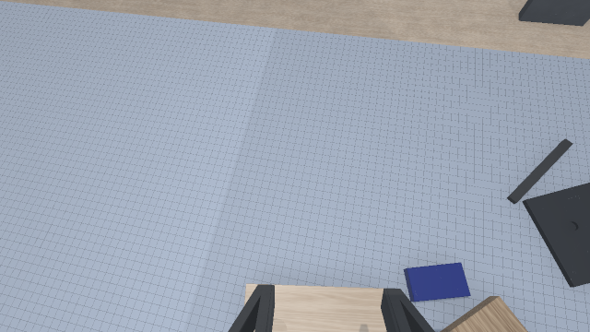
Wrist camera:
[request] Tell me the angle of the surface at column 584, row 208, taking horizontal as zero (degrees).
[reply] 0
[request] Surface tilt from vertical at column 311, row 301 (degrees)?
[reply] 90
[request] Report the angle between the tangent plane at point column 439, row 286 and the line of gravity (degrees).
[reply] 90
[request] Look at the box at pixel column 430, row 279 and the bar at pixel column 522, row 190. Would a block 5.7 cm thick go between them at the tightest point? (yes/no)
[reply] yes
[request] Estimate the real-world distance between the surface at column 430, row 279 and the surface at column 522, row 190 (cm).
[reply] 18.2
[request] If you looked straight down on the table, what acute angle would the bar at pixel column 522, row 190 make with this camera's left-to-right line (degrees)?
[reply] 41
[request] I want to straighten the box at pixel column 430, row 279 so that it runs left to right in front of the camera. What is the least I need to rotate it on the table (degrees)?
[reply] 6
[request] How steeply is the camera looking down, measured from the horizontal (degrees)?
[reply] 67
